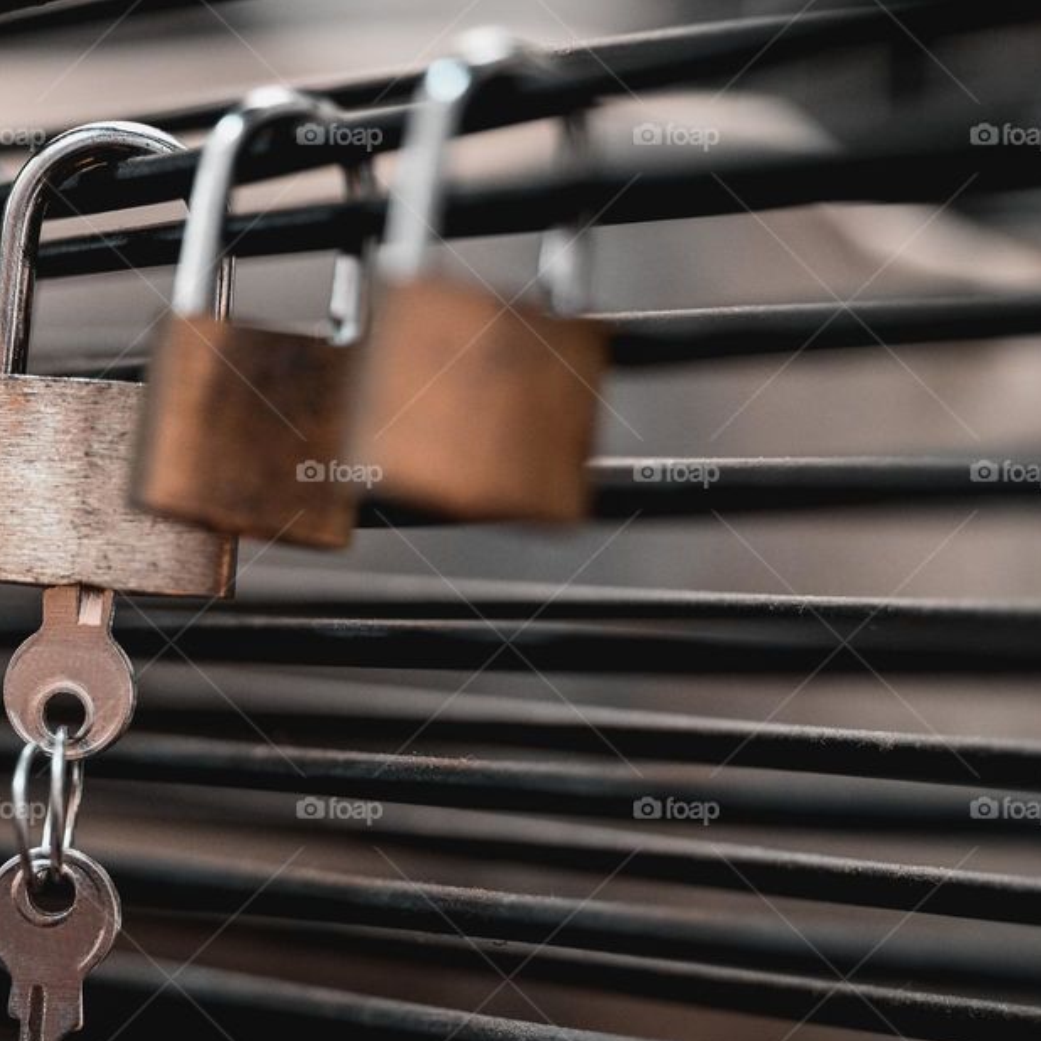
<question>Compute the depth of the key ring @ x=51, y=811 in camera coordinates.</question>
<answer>Approx. 23.9 cm.</answer>
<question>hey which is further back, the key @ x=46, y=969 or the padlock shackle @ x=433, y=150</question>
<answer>The key.</answer>
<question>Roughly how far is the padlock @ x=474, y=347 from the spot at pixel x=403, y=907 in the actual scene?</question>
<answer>Approx. 10.9 cm.</answer>
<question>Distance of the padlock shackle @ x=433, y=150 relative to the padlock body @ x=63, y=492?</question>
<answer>Approx. 5.7 cm.</answer>
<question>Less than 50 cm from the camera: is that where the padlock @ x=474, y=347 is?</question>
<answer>Yes.</answer>
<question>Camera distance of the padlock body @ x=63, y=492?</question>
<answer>Approx. 22.8 cm.</answer>
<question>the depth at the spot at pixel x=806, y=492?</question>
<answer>Approx. 25.8 cm.</answer>
